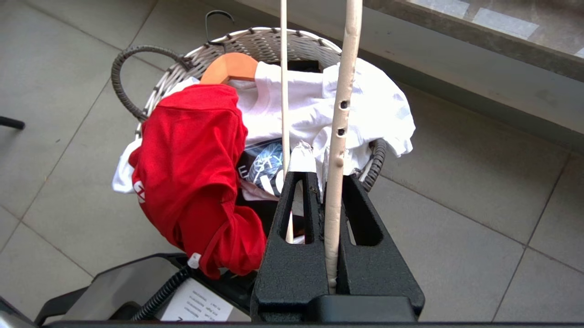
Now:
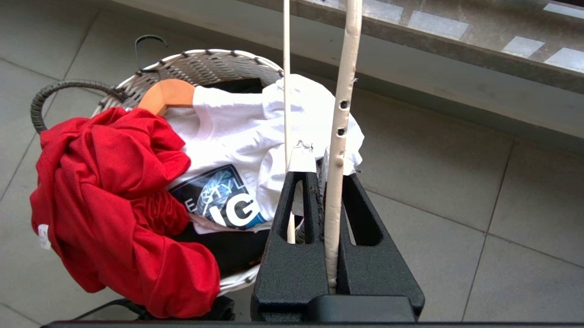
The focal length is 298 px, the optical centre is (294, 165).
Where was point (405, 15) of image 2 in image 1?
[472, 11]
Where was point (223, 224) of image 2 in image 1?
[272, 193]
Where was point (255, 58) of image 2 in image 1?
[319, 39]
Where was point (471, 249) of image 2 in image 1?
[506, 260]
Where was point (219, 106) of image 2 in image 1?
[279, 81]
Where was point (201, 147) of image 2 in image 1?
[257, 119]
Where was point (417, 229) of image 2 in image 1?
[452, 232]
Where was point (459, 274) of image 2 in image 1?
[490, 283]
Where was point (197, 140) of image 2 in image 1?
[253, 113]
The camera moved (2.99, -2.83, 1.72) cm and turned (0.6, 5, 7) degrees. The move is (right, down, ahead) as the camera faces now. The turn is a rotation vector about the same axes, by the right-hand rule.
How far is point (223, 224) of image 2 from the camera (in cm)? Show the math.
In image 1: (272, 193)
Lens distortion: small
Corrected for the turn = (272, 193) rotated by (-0.6, -5, -7) degrees = (249, 201)
Shift in x = 249 - 223 = 26 px
Pixels from centre = 249 - 294 = -45 px
Depth = (focal length · move right - pixels from centre · move ahead) / shift = (298 · 2.99 - (-45) · 1.72) / 26 = (891.02 - (-77.4)) / 26 = 968.42 / 26 = 37.2 cm
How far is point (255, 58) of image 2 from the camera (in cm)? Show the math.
In image 1: (319, 39)
Lens distortion: small
Corrected for the turn = (319, 39) rotated by (-0.6, -5, -7) degrees = (278, 42)
Shift in x = 278 - 255 = 23 px
Pixels from centre = 278 - 294 = -16 px
Depth = (focal length · move right - pixels from centre · move ahead) / shift = (298 · 2.99 - (-16) · 1.72) / 23 = (891.02 - (-27.52)) / 23 = 918.54 / 23 = 39.9 cm
